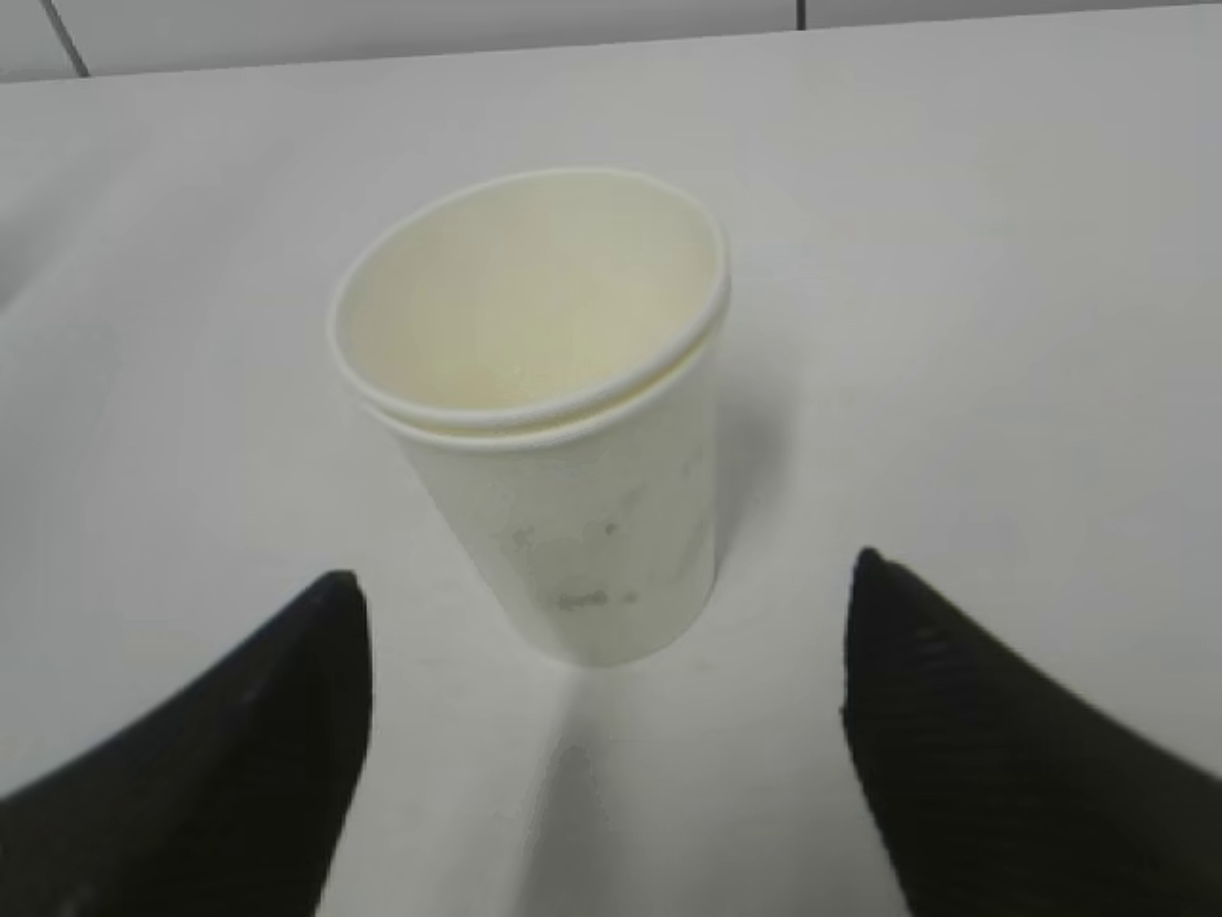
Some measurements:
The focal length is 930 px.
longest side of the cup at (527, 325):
3.7 in
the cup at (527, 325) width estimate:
2.5 in
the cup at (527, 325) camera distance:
8.1 in
